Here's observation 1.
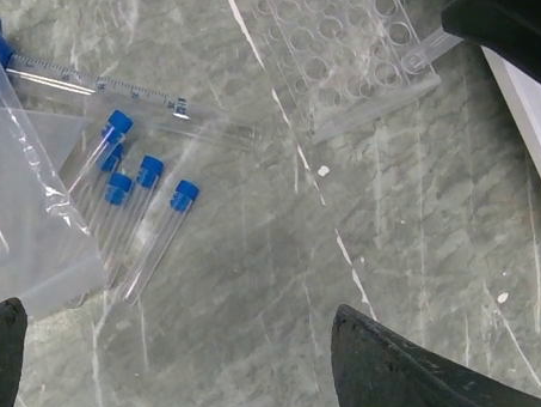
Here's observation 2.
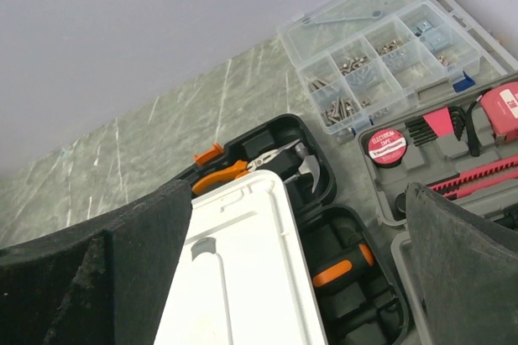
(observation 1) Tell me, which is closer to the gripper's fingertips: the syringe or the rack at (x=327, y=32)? syringe
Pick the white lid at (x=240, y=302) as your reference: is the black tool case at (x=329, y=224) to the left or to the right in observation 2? right
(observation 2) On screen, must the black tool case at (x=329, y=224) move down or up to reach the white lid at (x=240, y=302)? down
